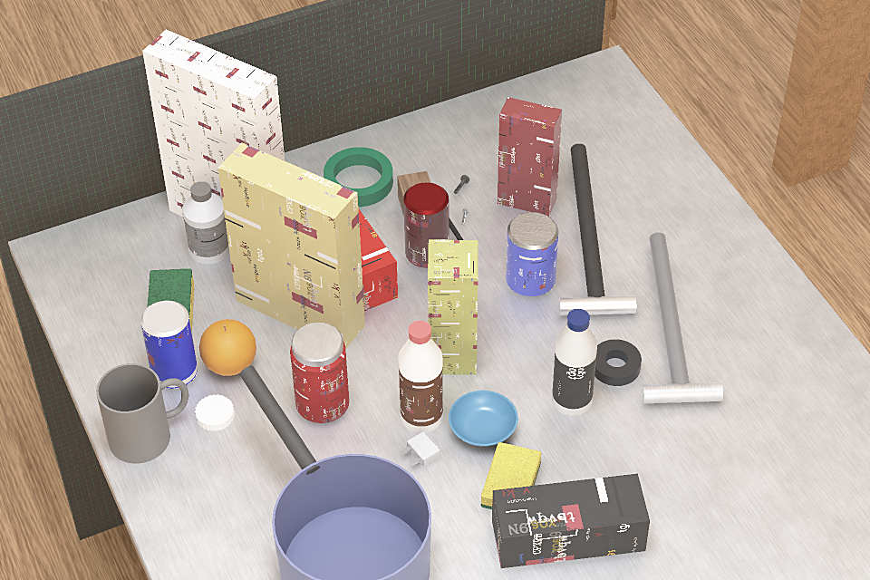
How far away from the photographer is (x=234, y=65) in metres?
2.51

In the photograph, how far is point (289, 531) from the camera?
235.2 cm

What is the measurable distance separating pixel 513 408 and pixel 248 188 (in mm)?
472

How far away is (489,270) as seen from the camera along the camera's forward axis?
8.834ft

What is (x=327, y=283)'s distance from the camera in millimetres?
2495

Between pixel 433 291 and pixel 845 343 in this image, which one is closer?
pixel 433 291

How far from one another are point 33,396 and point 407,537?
1535mm

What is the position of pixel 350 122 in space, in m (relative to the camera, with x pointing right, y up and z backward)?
(-0.140, 0.277, -2.986)

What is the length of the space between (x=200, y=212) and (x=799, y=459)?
36.38 inches

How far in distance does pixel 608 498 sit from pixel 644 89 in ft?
2.87

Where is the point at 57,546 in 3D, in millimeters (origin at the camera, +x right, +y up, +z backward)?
(-721, -489, -3448)

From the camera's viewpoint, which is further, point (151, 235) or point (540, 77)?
point (540, 77)

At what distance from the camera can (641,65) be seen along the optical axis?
4346mm

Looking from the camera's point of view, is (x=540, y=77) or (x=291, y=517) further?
(x=540, y=77)

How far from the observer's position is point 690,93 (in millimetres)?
4279

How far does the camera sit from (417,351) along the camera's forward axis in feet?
7.81

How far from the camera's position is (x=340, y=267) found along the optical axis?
2.46m
